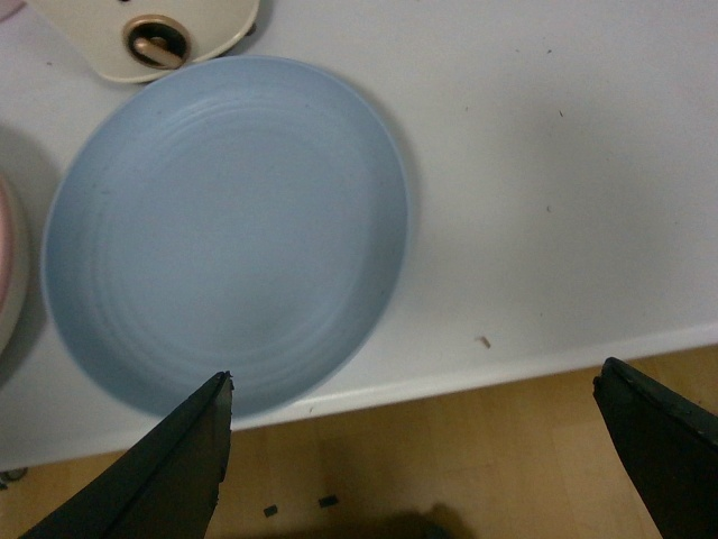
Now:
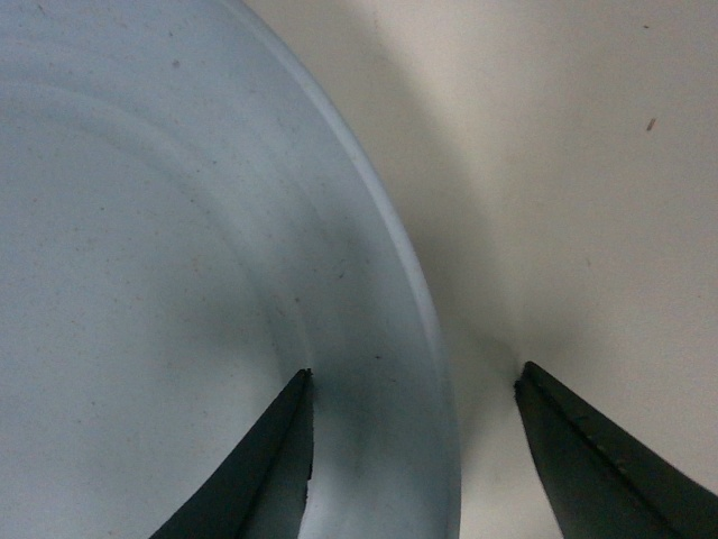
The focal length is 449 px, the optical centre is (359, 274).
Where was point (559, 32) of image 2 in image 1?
[440, 98]
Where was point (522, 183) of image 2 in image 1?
[435, 142]
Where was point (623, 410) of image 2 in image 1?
[485, 213]
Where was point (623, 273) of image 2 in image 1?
[475, 166]
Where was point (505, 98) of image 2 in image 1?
[425, 118]
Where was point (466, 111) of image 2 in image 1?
[412, 123]
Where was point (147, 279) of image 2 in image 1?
[299, 186]
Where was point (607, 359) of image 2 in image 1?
[476, 196]
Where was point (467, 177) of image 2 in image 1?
[415, 142]
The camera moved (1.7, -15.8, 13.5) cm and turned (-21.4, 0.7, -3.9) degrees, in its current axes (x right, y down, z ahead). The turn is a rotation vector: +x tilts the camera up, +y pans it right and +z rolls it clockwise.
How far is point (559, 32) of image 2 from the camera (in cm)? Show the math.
Same point in image 1: (440, 98)
Lens distortion: small
Corrected for the turn = (440, 98) rotated by (21.4, -0.7, 3.9) degrees = (477, -132)
Disparity in y = -132 − 32 = -164 px
Pixels from centre = -132 − 274 = -406 px
Depth = (focal length × move down − pixels from centre × move ahead) / disparity = (449 × (-15.8) − (-406) × 13.5) / (-164) = (-7094.2 − (-5481)) / (-164) = -1613.2 / (-164) = 9.8 cm
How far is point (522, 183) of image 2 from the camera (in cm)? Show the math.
Same point in image 1: (435, 142)
Lens distortion: small
Corrected for the turn = (435, 142) rotated by (21.4, -0.7, 3.9) degrees = (462, -66)
Disparity in y = -66 − 183 = -249 px
Pixels from centre = -66 − 274 = -340 px
Depth = (focal length × move down − pixels from centre × move ahead) / disparity = (449 × (-15.8) − (-340) × 13.5) / (-249) = (-7094.2 − (-4590)) / (-249) = -2504.2 / (-249) = 10.1 cm
